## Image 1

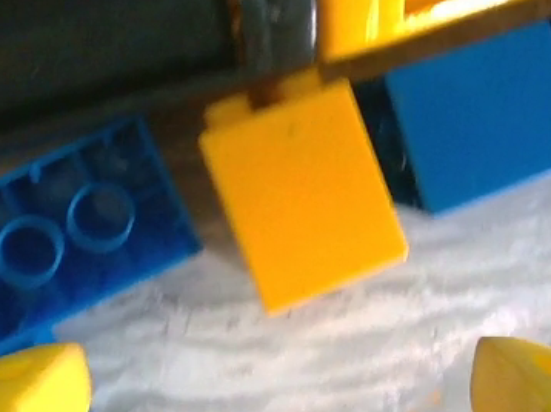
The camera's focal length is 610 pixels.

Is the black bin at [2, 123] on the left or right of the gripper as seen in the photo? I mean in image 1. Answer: left
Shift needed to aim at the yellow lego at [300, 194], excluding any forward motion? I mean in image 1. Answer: 0.5 cm right, 1.1 cm up
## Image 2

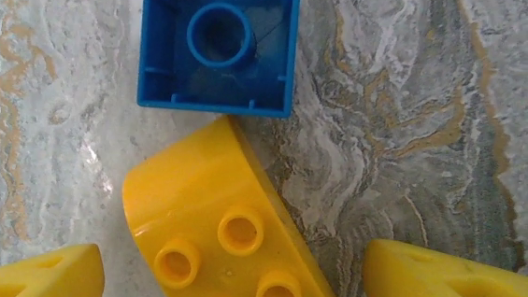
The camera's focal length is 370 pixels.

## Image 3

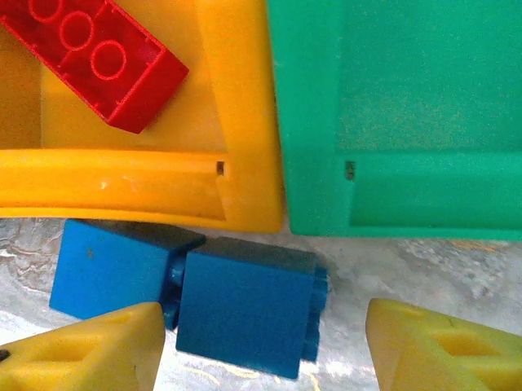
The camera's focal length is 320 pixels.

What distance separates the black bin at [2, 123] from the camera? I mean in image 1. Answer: approximately 11.0 cm
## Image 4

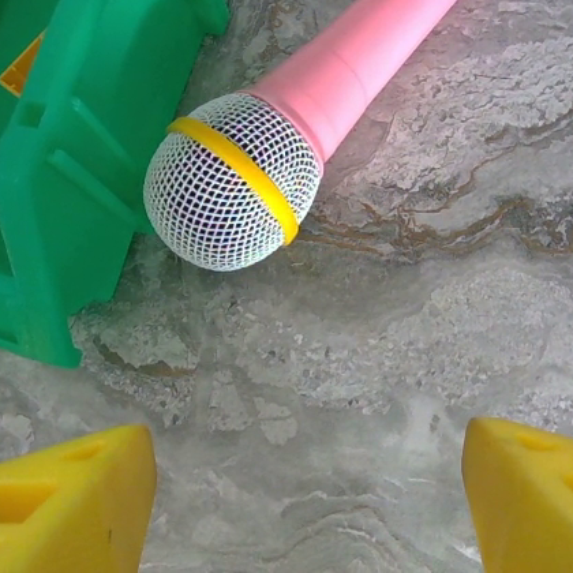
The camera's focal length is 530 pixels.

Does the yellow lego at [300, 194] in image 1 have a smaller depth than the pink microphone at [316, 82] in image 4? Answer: yep
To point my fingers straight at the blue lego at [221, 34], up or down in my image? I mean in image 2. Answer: up
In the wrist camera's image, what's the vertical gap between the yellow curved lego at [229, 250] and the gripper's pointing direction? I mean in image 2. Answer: 1.6 cm up
